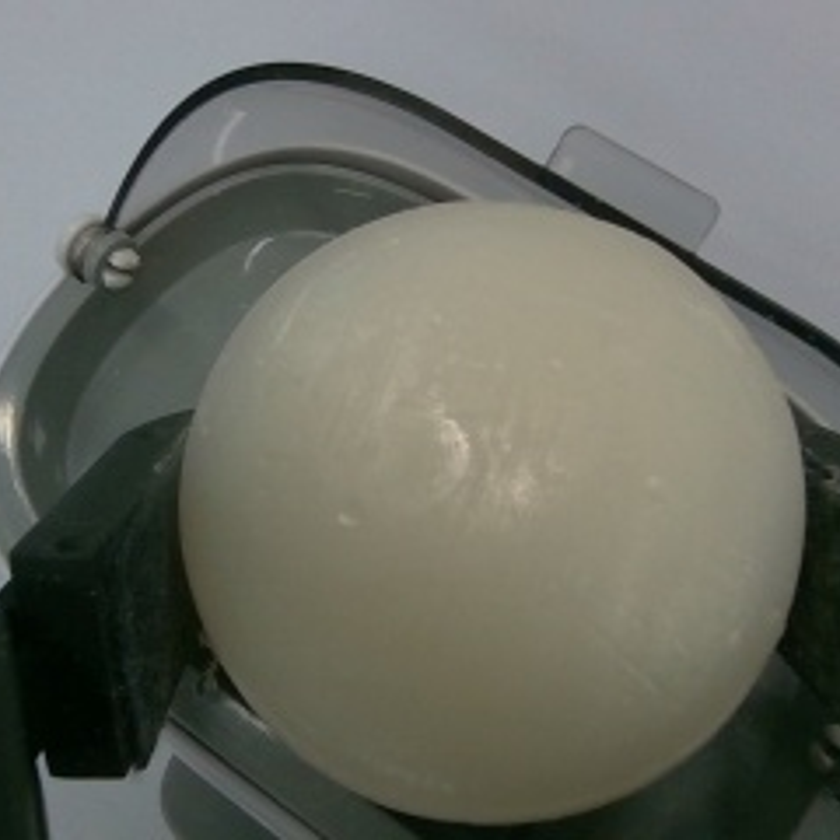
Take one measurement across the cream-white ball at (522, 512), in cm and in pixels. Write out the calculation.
Real size ≈ 6.3 cm
Edges: (183, 512), (803, 512)
Size in pixels = 803 - 183 = 620 px
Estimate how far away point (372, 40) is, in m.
0.166
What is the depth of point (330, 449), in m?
0.072
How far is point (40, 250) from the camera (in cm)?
16.4
